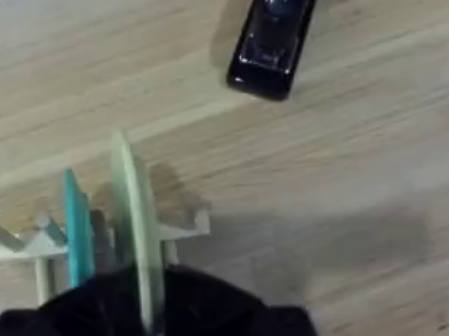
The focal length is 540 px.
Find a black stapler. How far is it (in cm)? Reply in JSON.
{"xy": [274, 40], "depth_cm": 31.8}
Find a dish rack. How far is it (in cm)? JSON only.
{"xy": [25, 247], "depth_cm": 32.1}
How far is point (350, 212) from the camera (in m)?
0.33
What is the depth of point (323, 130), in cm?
34.0
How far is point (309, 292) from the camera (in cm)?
32.0
